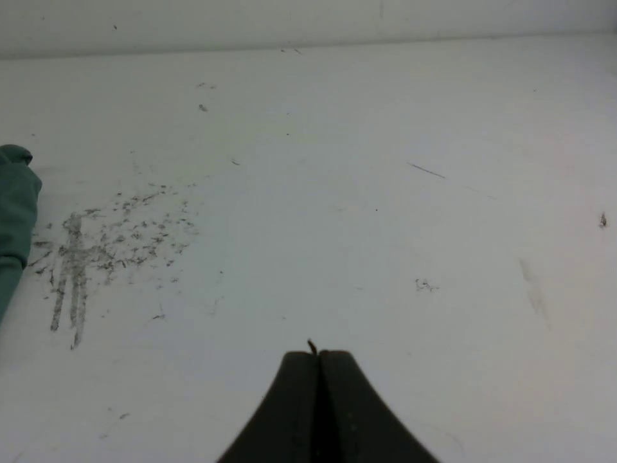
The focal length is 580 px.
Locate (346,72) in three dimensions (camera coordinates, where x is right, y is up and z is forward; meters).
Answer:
(0.044, 0.188, 0.696)

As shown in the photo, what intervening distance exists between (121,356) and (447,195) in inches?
10.62

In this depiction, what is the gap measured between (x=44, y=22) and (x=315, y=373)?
780 mm

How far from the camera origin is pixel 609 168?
1.605ft

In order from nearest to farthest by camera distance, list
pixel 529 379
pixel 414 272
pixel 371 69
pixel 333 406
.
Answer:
1. pixel 333 406
2. pixel 529 379
3. pixel 414 272
4. pixel 371 69

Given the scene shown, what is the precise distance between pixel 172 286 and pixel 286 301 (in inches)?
2.93

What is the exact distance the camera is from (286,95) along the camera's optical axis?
0.638m

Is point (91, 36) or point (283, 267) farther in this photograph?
point (91, 36)

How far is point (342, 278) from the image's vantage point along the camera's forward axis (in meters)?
0.373

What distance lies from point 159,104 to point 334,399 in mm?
577

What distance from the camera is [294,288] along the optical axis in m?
0.366

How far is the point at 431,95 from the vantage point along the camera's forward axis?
62.8cm

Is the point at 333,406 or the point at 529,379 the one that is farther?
the point at 529,379

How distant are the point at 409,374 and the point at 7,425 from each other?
0.664 ft

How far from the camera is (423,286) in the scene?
14.39 inches

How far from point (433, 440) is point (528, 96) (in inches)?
18.06

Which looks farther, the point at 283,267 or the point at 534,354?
the point at 283,267

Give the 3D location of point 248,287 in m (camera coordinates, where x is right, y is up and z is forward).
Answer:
(-0.038, -0.035, 0.367)

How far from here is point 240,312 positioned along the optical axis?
34.8 centimetres

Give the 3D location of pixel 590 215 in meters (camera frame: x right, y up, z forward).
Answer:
(0.205, 0.012, 0.431)

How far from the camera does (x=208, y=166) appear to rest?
1.645 ft

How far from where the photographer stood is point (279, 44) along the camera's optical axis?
30.87 inches

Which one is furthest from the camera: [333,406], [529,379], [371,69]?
[371,69]
